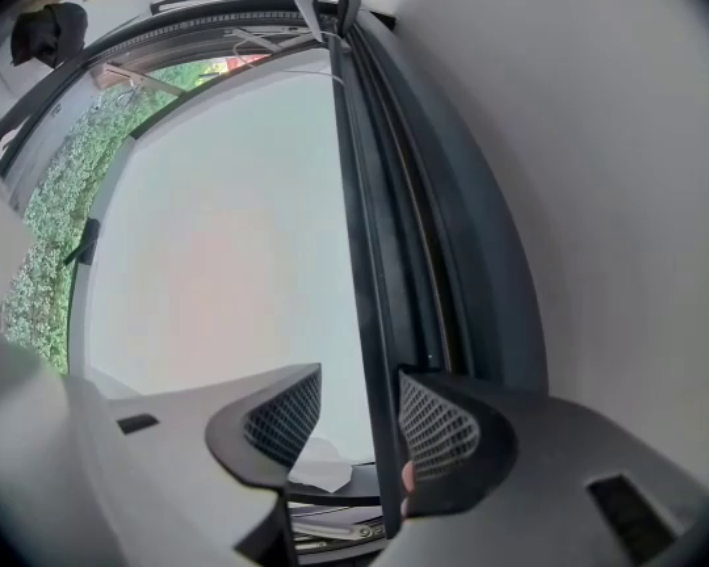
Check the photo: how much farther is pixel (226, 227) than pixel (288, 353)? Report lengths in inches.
~1.5 in
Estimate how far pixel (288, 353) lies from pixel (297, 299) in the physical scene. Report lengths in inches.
~2.4 in
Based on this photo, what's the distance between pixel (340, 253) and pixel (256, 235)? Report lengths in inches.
~4.6 in
